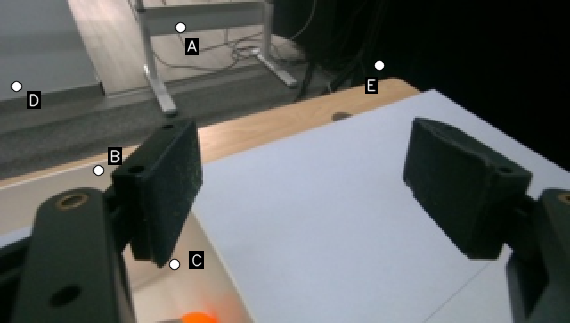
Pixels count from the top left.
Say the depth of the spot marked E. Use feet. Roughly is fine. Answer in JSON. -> {"estimate_ft": 5}
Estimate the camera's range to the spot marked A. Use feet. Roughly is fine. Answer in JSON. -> {"estimate_ft": 5}
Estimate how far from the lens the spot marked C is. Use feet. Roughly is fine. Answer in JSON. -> {"estimate_ft": 1}
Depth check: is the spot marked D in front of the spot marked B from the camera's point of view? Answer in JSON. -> {"estimate": false}
